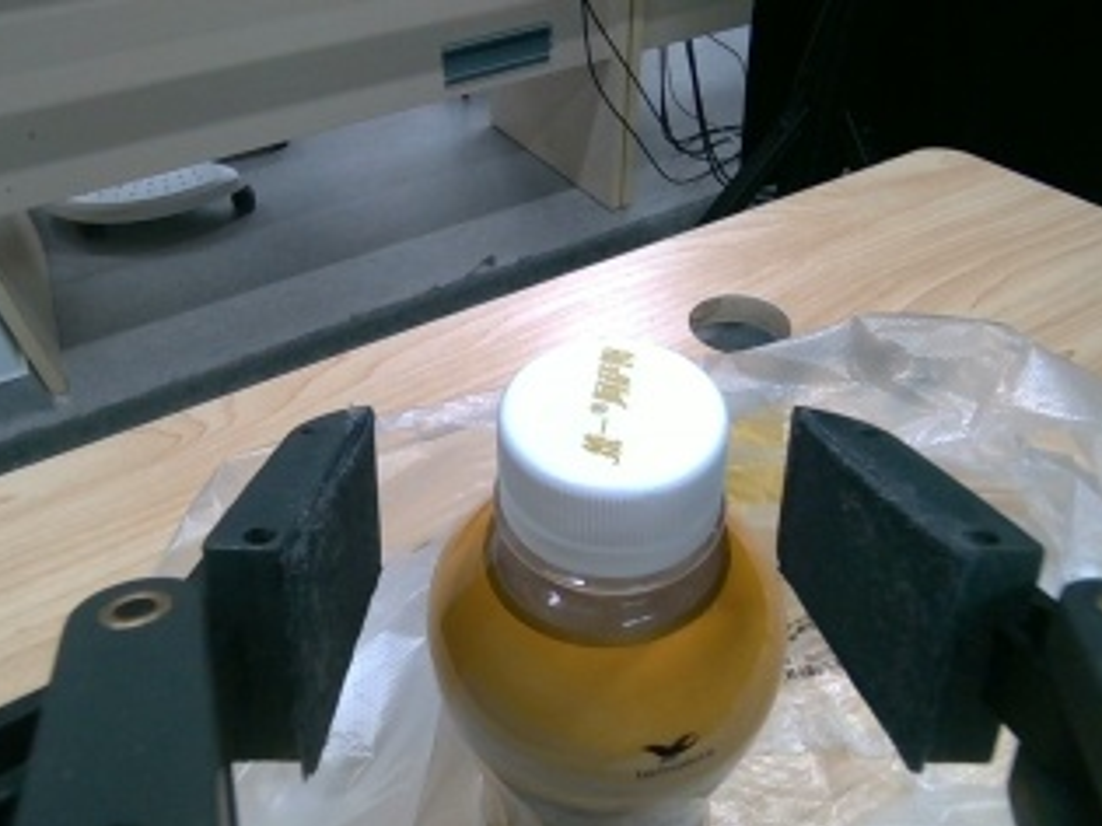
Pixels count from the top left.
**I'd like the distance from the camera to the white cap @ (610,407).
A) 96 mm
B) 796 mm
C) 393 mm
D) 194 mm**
A

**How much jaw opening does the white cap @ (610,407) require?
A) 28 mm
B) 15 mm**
A

